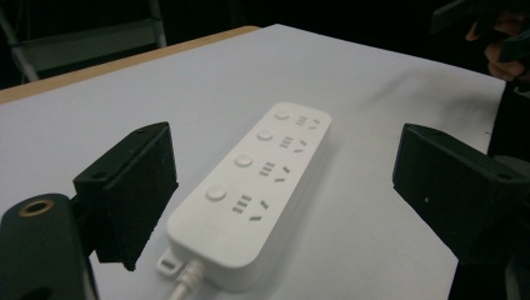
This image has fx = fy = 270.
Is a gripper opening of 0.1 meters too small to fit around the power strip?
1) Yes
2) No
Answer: 2
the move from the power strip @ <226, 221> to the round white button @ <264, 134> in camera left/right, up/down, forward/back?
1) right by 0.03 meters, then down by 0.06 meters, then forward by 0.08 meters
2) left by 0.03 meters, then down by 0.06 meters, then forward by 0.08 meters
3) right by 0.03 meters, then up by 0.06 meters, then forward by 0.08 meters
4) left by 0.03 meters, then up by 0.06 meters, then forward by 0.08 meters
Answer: 3
